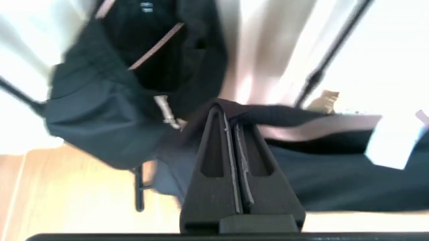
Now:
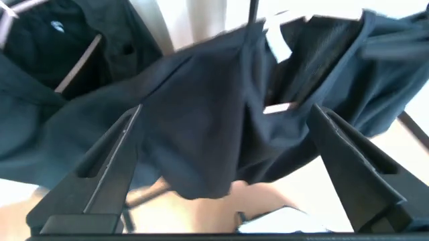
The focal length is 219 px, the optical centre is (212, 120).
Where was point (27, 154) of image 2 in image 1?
[90, 125]
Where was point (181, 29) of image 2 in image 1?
[251, 34]
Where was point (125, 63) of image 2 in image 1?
[195, 57]
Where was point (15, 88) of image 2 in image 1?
[101, 62]
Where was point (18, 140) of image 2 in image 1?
[87, 111]
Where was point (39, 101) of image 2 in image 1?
[116, 78]
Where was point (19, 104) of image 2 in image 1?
[99, 77]
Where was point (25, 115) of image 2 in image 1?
[100, 89]
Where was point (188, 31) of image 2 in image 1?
[257, 37]
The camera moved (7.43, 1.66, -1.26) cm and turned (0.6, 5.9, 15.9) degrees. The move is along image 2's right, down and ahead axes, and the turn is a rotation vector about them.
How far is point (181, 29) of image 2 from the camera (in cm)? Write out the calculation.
In image 1: (251, 34)
Lens distortion: small
Corrected for the turn = (251, 34) rotated by (-0.6, -5.9, -15.9) degrees = (204, 33)
Shift in x = 204 - 181 = 23 px
Pixels from centre = 204 - 212 = -8 px
Depth = (focal length * move right - pixels from centre * move ahead) / shift = (219 * 7.43 - (-8) * (-1.26)) / 23 = (1627.17 - 10.08) / 23 = 1617.09 / 23 = 70.3 cm
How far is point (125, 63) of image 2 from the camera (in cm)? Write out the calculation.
In image 1: (195, 57)
Lens distortion: small
Corrected for the turn = (195, 57) rotated by (-0.6, -5.9, -15.9) degrees = (156, 69)
Shift in x = 156 - 125 = 31 px
Pixels from centre = 156 - 212 = -56 px
Depth = (focal length * move right - pixels from centre * move ahead) / shift = (219 * 7.43 - (-56) * (-1.26)) / 31 = (1627.17 - 70.56) / 31 = 1556.61 / 31 = 50.2 cm
